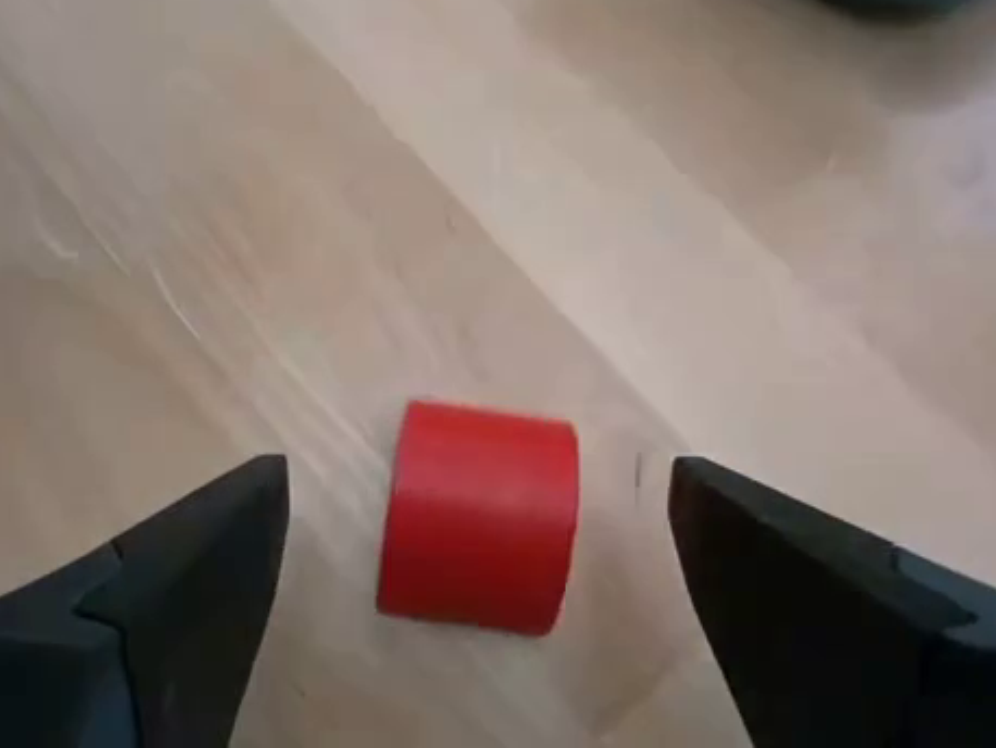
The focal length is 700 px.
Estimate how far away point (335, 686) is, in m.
0.12
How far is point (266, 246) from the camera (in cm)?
15.1
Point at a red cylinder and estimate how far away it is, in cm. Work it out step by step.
Pixel: (483, 499)
Endpoints: (466, 622), (497, 414)
Size in pixels = √((497 - 466)² + (622 - 414)²) = 210 px
Real size ≈ 3.5 cm
Distance = focal length × real size / size in pixels = 700 × 3.5 / 210 = 11.7 cm
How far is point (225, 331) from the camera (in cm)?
14.3
